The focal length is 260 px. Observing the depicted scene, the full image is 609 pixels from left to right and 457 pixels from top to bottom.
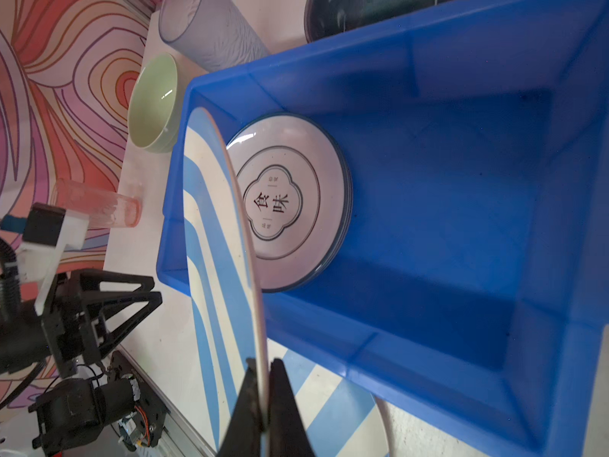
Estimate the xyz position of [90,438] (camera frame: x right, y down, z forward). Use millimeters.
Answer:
(-343, 317, 362)

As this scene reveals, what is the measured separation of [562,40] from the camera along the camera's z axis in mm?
183

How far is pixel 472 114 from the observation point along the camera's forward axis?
25.1 centimetres

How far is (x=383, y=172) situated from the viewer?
28.0 cm

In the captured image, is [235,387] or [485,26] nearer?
[235,387]

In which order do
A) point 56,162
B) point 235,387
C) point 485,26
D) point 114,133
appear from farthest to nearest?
point 114,133 > point 56,162 > point 485,26 > point 235,387

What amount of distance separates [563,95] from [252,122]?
0.269 meters

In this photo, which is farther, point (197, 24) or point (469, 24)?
point (197, 24)

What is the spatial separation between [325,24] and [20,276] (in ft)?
1.244

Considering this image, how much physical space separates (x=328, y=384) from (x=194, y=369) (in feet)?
0.758

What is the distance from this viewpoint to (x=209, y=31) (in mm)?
263

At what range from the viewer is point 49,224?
0.199m

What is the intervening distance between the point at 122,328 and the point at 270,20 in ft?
1.436

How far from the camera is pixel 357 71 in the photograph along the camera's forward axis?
0.233 metres

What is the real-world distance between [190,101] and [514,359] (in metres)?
0.393

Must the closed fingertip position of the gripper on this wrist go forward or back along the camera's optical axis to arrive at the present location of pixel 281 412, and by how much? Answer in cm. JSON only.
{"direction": "back", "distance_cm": 2.6}

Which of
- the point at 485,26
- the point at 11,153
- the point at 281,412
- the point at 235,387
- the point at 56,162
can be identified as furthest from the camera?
the point at 56,162

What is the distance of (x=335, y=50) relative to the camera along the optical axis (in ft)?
0.701

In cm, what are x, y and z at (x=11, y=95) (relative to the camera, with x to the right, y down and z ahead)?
(-58.1, -24.9, 42.3)

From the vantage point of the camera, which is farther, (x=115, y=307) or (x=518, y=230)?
(x=115, y=307)

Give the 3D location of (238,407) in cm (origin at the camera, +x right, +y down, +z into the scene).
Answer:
(-1.8, 4.6, 6.8)

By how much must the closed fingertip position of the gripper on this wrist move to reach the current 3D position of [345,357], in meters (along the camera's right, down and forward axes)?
(0.044, 0.039, 0.103)

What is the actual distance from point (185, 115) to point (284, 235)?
7.44 inches

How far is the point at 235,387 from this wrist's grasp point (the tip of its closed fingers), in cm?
2.7

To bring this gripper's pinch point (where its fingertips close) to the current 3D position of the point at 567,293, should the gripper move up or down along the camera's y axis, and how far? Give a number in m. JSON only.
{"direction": "up", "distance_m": 0.020}

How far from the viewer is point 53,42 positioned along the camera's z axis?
461mm

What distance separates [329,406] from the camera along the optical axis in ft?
0.933
